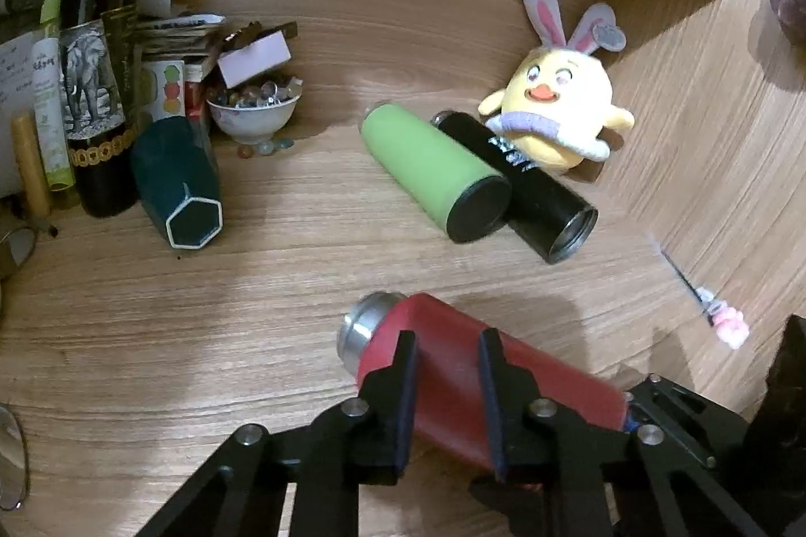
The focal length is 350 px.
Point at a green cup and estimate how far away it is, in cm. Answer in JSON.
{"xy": [461, 193], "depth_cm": 25.7}
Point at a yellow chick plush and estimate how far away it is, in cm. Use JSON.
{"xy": [557, 100], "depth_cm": 40.1}
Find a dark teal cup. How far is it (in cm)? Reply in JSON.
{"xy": [175, 170], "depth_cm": 17.5}
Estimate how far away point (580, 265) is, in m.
0.326
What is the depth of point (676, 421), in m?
0.149
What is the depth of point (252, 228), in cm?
23.8
